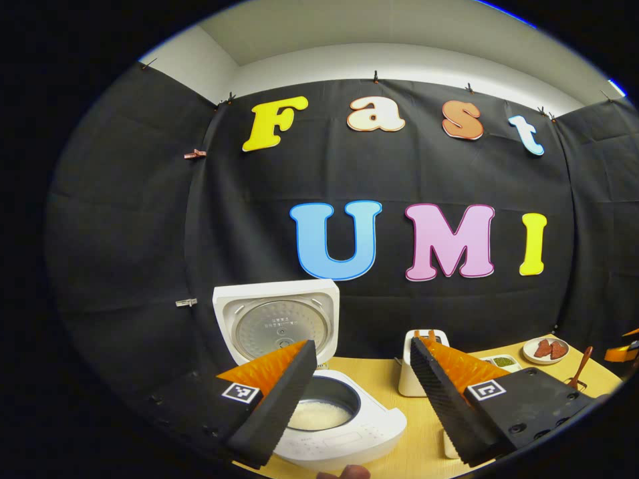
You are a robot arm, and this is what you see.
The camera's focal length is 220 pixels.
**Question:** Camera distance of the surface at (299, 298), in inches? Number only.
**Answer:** 14.9

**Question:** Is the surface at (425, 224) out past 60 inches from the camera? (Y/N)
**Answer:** N.

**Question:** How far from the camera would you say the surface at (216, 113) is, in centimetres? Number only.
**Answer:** 90.1

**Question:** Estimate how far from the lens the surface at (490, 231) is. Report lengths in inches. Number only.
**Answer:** 24.2

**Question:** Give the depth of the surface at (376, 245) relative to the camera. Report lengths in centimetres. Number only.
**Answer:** 71.7

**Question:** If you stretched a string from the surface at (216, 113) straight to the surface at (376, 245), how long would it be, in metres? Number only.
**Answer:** 1.169

